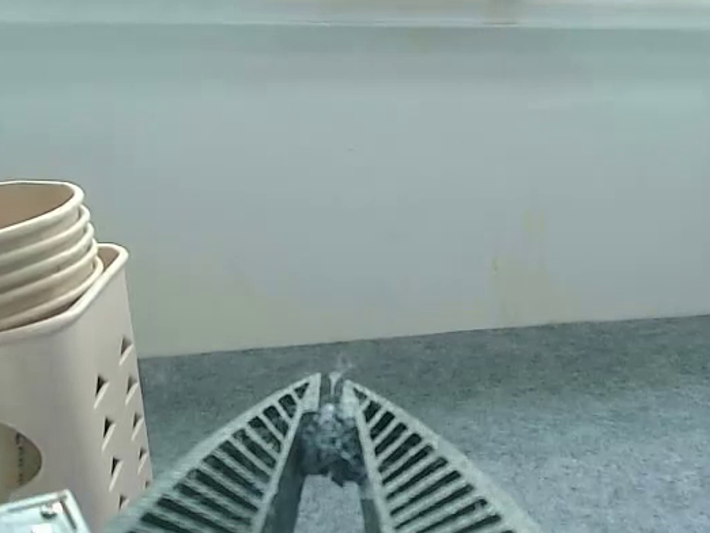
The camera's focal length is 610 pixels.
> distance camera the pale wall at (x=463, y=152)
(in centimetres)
around 45.7 centimetres
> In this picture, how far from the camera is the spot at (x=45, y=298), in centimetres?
around 17.7 centimetres
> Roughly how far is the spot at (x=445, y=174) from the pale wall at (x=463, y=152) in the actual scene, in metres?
around 0.020 metres
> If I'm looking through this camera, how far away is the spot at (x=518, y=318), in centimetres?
around 52.1 centimetres
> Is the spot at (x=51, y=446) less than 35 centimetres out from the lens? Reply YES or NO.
YES
